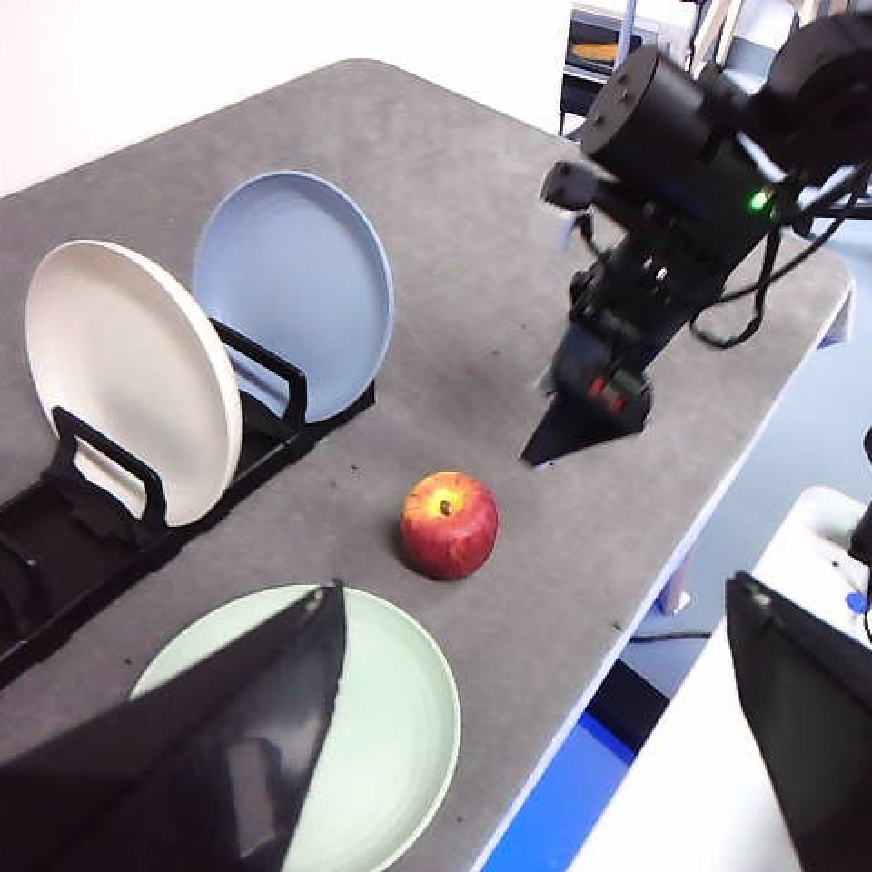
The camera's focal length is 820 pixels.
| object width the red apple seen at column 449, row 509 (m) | 0.07 |
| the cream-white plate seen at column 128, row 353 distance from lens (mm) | 578 |
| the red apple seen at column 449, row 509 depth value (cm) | 58 |
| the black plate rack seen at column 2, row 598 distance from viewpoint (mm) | 532 |
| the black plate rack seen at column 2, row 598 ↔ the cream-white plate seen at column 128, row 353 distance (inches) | 7 |
